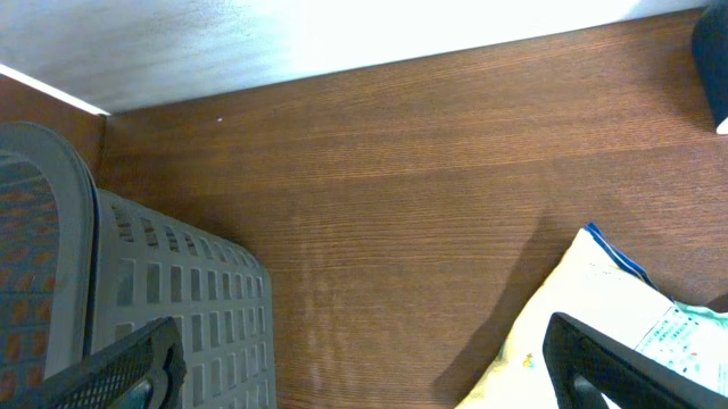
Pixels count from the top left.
The grey slotted basket at [175, 273] lies ahead of the gripper tips, along the gripper axis, by seventeen centimetres.
The left/right displacement of the grey slotted basket at [175, 273] relative to the tool tip is fifteen centimetres to the left.
